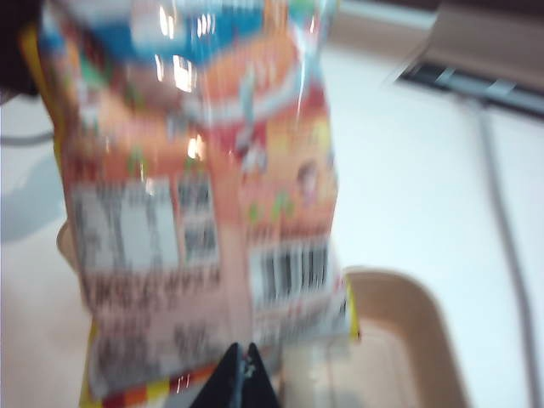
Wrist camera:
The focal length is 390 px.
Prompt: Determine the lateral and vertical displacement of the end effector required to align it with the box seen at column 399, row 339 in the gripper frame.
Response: Right 0.10 meters, then down 0.15 meters.

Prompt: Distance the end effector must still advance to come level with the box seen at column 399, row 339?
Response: 0.13 meters.

